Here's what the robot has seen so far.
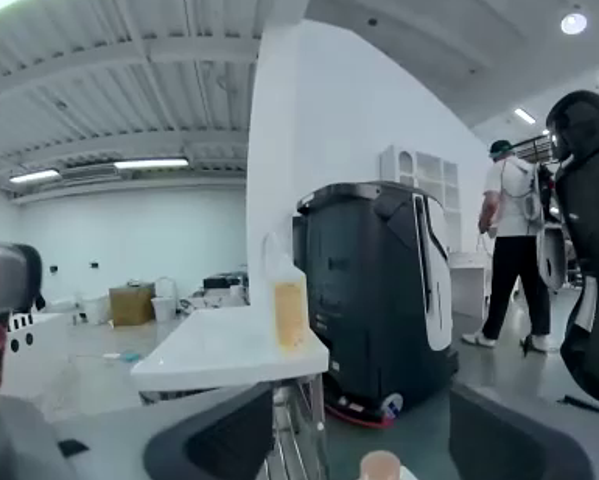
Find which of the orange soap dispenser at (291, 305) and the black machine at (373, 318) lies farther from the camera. Of the orange soap dispenser at (291, 305) and the black machine at (373, 318), the one sitting further away is the black machine.
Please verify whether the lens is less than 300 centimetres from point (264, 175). Yes.
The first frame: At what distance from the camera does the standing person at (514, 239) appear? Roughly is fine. The camera sees the standing person at (514, 239) at a depth of 113 centimetres.
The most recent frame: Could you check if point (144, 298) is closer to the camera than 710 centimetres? Yes.
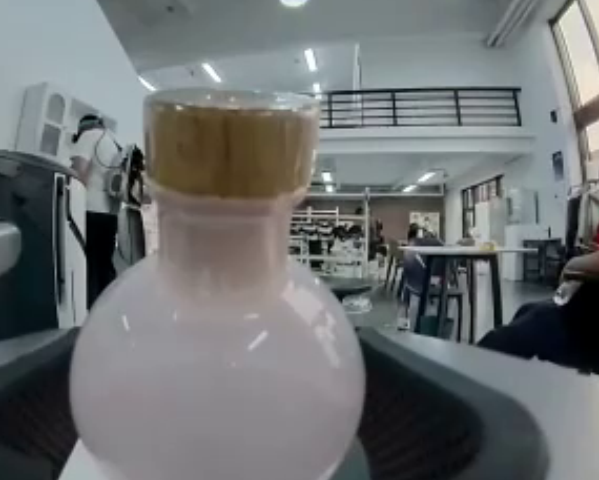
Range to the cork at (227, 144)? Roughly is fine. The distance between the lens and the cork at (227, 144) is 5 centimetres.
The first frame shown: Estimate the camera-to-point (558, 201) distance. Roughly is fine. The range from the camera to point (558, 201) is 50 centimetres.
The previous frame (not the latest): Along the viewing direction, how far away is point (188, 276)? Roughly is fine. Along the camera's viewing axis, point (188, 276) is 408 centimetres out.
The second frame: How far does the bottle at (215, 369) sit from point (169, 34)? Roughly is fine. The distance from point (169, 34) to the bottle at (215, 369) is 707 centimetres.
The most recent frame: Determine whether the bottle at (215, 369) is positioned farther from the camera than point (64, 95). No.
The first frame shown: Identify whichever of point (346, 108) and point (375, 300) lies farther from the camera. Seen from the camera, of point (346, 108) and point (375, 300) the further one is point (346, 108).
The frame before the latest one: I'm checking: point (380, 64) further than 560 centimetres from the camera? No.
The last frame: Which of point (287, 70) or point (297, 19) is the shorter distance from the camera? Of point (287, 70) and point (297, 19), the one in front from the camera's view is point (297, 19).
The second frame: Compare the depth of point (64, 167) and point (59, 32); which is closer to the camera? Between point (59, 32) and point (64, 167), the nearer to the camera turns out to be point (64, 167).
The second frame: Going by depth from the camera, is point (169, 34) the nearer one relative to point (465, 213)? Yes.
